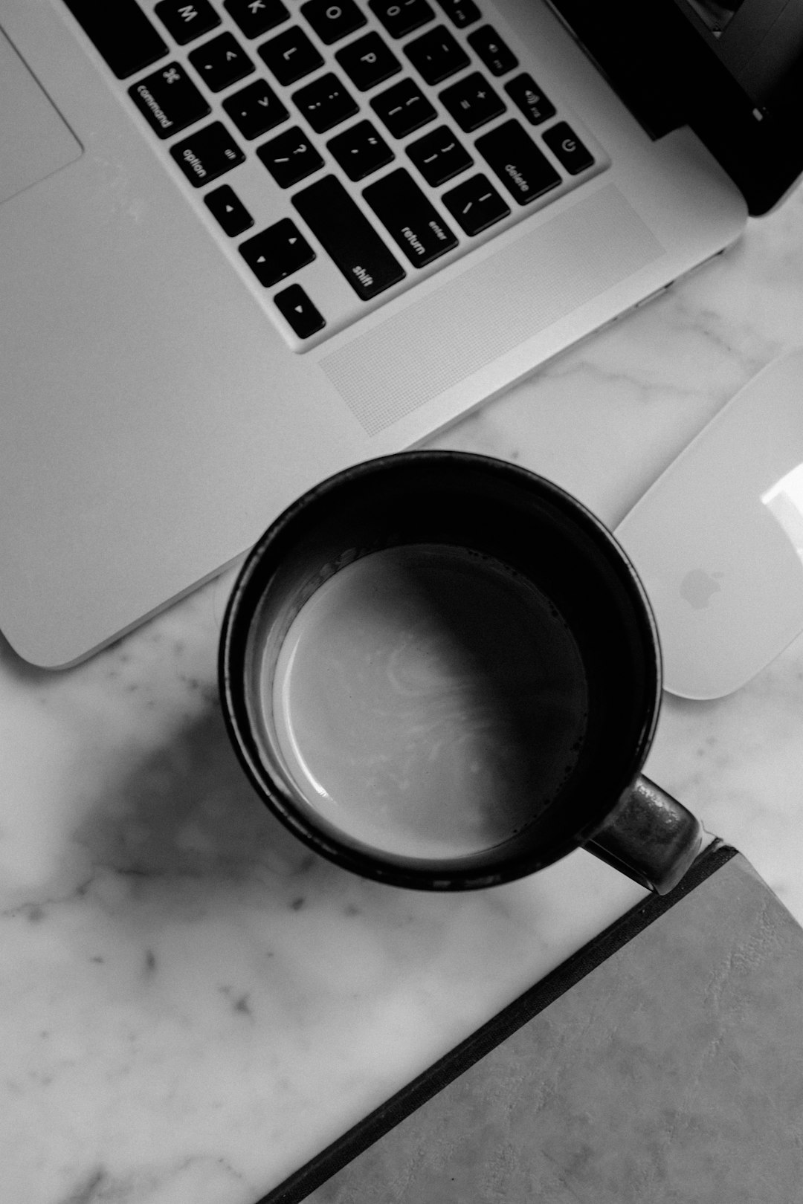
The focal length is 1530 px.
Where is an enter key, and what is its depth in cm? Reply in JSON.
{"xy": [410, 218], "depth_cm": 44.3}
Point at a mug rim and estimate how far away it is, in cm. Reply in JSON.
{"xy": [287, 800], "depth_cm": 35.9}
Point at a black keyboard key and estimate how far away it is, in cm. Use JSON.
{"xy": [348, 237], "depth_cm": 44.1}
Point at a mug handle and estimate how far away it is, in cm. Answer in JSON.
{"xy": [649, 837], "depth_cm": 38.6}
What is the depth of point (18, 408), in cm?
44.2
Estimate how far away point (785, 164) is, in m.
0.44
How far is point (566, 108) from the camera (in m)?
0.45
